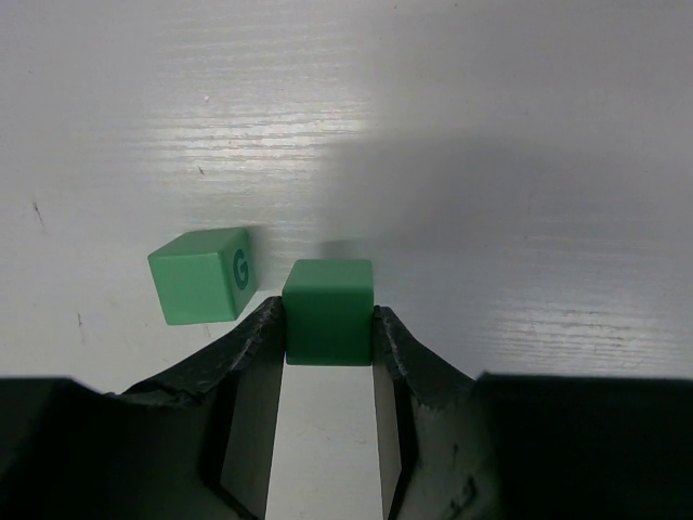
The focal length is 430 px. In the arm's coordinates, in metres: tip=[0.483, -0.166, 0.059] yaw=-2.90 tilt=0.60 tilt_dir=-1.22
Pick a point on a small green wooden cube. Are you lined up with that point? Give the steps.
Small green wooden cube: pixel (328, 293)
Spot straight below the gripper: (329, 311)
Offset right in the picture: about 0.000 m
Offset up in the picture: about 0.009 m
Picture right, in the arm's axes = (cos(yaw), sin(yaw)) = (cos(-2.90), sin(-2.90)) = (-0.971, -0.239)
Picture up, in the arm's axes = (-sin(yaw), cos(yaw)) = (0.239, -0.971)
Move = offset right * picture right + offset up * picture up = 0.000 * (-0.971, -0.239) + 0.009 * (0.239, -0.971) = (0.002, -0.009) m
Goal = tip + move = (0.483, -0.166) + (0.002, -0.009) = (0.485, -0.175) m
Length of the move = sqrt(0.002^2 + (-0.009)^2) = 0.009 m
Lined up (within 0.02 m)? 0.009 < 0.02, so yes
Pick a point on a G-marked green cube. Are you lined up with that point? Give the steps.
G-marked green cube: pixel (203, 277)
Spot straight below the gripper: (329, 311)
Offset right in the picture: about -0.048 m
Offset up in the picture: about 0.009 m
Picture right, in the arm's axes = (cos(yaw), sin(yaw)) = (cos(-2.90), sin(-2.90)) = (-0.971, -0.239)
Picture up, in the arm's axes = (-sin(yaw), cos(yaw)) = (0.239, -0.971)
Move = offset right * picture right + offset up * picture up = -0.048 * (-0.971, -0.239) + 0.009 * (0.239, -0.971) = (0.049, 0.003) m
Goal = tip + move = (0.483, -0.166) + (0.049, 0.003) = (0.532, -0.163) m
Length of the move = sqrt(0.049^2 + 0.003^2) = 0.049 m
Lined up (within 0.02 m)? 0.049 >= 0.02, so no
